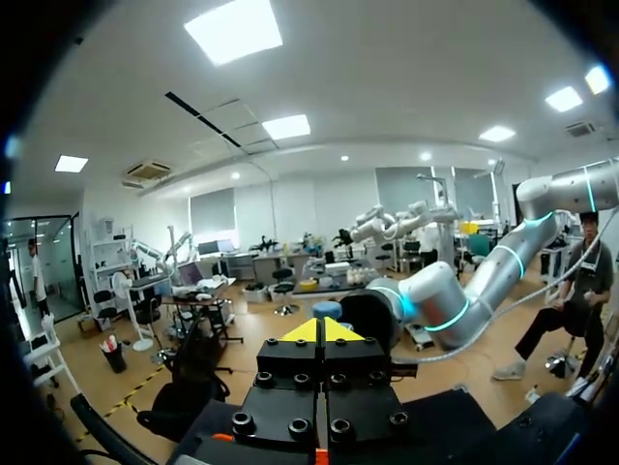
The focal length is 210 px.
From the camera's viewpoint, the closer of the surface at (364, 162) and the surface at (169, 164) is the surface at (169, 164).
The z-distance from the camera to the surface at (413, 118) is 2.4 meters.
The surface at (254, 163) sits 3.6 meters from the camera.
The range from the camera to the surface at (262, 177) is 4.7 meters.
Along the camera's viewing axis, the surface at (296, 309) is 3.0 meters out.
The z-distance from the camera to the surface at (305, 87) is 1.7 meters.
